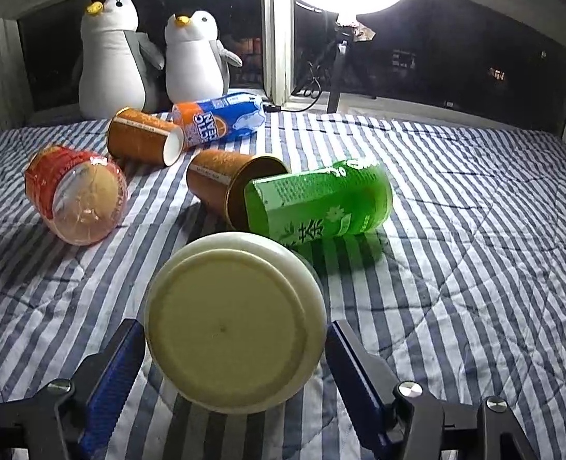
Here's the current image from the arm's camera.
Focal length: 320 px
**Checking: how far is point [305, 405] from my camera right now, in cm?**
17.2 centimetres.

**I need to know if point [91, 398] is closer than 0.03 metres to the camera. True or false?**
False.

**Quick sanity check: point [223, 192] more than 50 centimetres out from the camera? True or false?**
False.

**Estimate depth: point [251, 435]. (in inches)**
6.1 inches.

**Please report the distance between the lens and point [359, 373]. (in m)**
0.087 metres.

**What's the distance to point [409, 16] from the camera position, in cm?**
57.1 centimetres.

